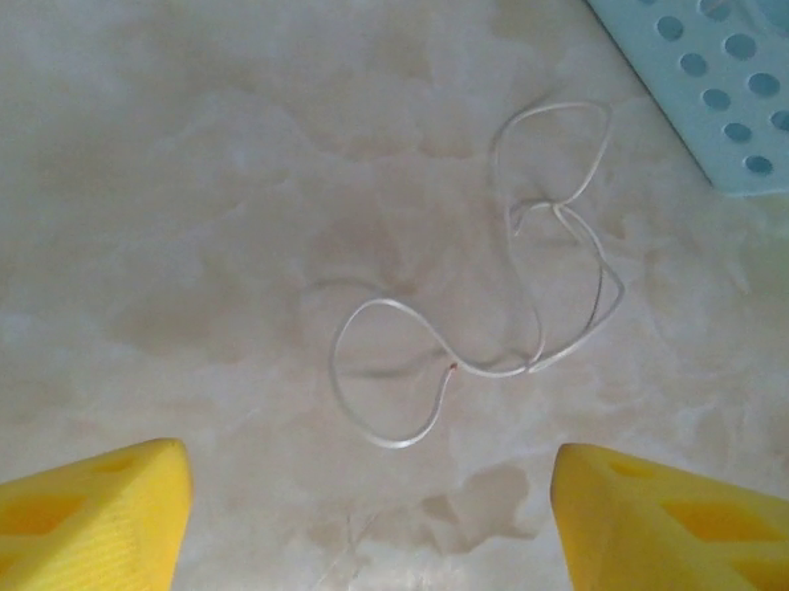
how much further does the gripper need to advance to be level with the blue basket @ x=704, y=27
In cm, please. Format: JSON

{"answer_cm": 10.8}

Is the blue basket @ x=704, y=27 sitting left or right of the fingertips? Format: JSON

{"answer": "right"}

